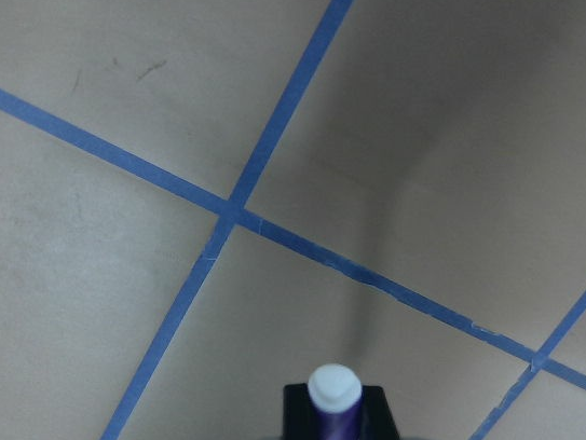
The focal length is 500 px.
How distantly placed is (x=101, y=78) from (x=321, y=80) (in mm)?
113

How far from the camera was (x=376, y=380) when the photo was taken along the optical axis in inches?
13.35

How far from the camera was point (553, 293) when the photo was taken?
13.02 inches

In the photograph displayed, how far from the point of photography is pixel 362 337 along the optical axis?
327 mm

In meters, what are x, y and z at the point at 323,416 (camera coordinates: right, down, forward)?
(0.009, 0.057, 0.143)

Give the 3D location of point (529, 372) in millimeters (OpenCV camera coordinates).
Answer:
(168, 108, 351)

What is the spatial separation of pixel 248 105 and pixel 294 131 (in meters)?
0.028

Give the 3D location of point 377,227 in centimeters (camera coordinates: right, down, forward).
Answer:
(5.1, 0.4, 30.1)

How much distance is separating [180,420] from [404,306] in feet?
0.551

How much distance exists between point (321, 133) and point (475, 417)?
24.0 cm

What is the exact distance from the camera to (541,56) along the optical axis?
0.278m

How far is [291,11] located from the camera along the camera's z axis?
257mm

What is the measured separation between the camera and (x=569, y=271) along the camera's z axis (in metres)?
0.326

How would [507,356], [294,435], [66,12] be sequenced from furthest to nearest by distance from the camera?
[507,356] → [66,12] → [294,435]

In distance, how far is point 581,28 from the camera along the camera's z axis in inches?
10.81

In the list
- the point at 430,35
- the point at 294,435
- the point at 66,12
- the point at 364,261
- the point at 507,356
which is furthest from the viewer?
the point at 507,356

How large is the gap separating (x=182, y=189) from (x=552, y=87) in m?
0.216

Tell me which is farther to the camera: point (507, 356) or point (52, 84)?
point (507, 356)

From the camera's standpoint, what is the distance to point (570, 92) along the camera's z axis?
0.286 meters

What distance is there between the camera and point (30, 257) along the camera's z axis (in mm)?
286

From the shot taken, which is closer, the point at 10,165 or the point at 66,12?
the point at 66,12

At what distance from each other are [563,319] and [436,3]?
0.225 meters

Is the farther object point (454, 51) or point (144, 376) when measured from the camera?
point (144, 376)
